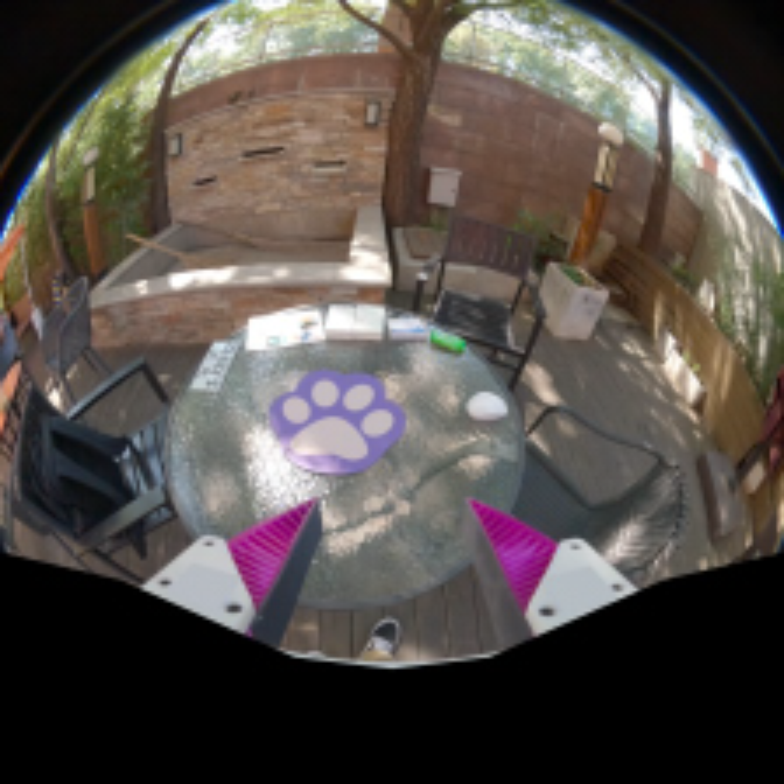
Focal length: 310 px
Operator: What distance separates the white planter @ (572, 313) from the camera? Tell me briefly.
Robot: 208.2 cm or so.
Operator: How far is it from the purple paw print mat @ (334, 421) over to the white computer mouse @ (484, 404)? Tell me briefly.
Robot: About 31.5 cm.
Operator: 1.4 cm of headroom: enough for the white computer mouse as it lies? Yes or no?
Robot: no
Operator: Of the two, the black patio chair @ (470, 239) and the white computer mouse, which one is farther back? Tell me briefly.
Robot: Probably the black patio chair.
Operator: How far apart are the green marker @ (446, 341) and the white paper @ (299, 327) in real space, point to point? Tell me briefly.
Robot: Close to 39.7 cm.
